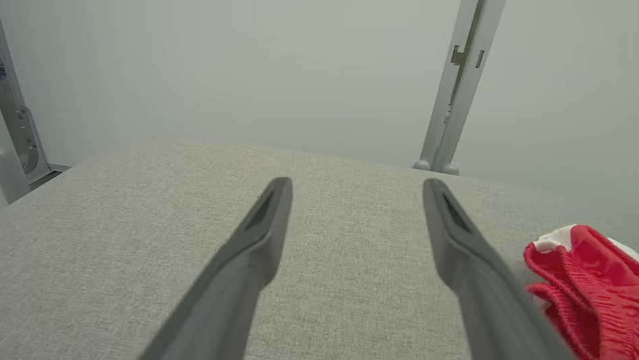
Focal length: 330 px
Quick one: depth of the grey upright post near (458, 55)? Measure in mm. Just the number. 630
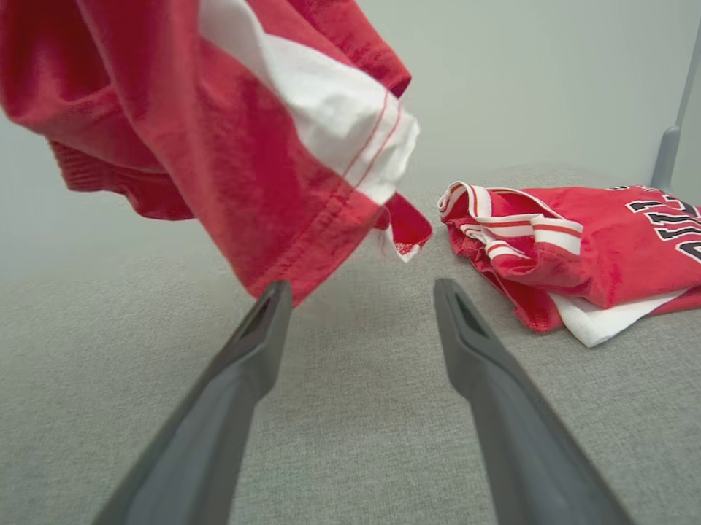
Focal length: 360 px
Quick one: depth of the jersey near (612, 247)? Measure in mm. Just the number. 252
